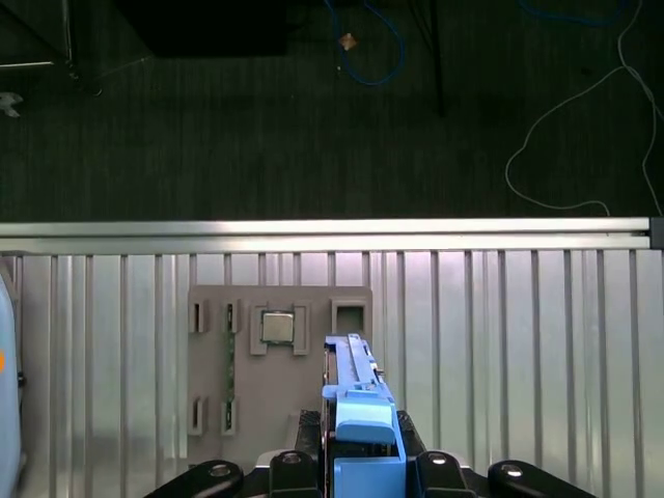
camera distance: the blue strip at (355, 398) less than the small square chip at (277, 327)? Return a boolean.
true
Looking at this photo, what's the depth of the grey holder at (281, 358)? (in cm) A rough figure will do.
~46cm
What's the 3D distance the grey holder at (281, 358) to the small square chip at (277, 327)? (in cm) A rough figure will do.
~4cm
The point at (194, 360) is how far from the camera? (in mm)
~458mm
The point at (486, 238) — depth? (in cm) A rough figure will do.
~48cm
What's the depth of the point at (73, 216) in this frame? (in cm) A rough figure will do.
~127cm
